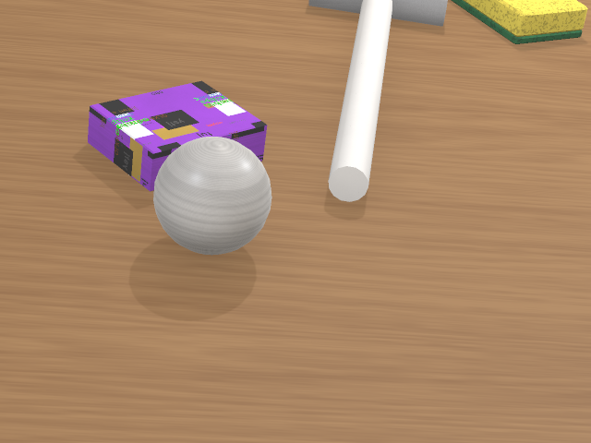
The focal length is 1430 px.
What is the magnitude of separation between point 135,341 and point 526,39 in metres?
0.536

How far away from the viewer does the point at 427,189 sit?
3.011 ft

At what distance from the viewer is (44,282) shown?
0.773 metres

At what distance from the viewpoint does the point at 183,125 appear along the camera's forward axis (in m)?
0.893

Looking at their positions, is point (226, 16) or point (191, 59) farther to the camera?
point (226, 16)

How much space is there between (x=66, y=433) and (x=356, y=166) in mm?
289

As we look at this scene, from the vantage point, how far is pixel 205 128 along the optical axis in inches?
35.16

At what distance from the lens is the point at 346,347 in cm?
75.5

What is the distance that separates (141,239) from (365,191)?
0.148 m

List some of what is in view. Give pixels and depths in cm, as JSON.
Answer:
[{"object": "box", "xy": [168, 125], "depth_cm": 89.0}]

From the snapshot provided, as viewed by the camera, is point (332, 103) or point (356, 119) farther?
point (332, 103)

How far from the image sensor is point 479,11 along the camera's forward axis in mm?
1185

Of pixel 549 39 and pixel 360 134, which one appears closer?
pixel 360 134

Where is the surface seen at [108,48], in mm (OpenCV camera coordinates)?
(-137, -127, 1046)

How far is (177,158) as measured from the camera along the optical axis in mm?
790

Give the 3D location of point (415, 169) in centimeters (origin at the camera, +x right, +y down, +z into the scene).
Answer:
(7.9, -3.4, 94.0)

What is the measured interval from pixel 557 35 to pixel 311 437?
0.580m

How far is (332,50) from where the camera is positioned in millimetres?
1094
